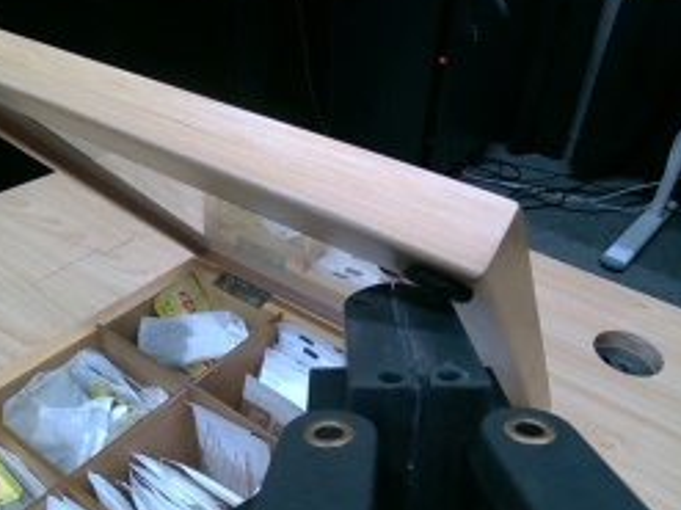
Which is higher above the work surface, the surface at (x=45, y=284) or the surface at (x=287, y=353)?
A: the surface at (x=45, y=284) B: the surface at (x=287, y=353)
B
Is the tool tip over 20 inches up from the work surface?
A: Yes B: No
B
